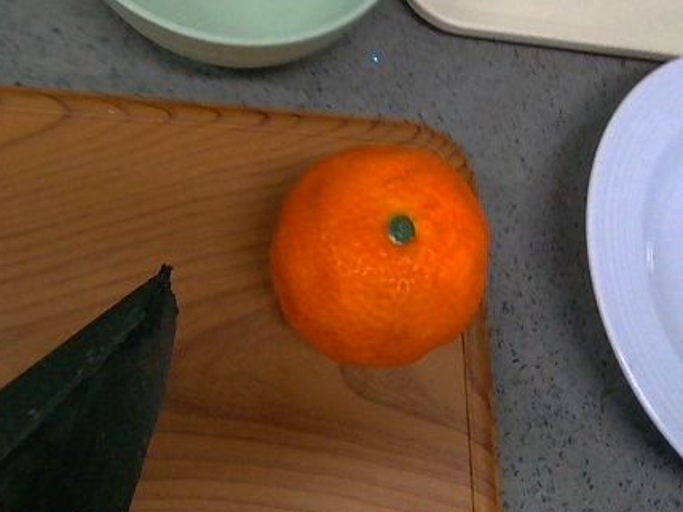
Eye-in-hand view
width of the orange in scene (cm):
7
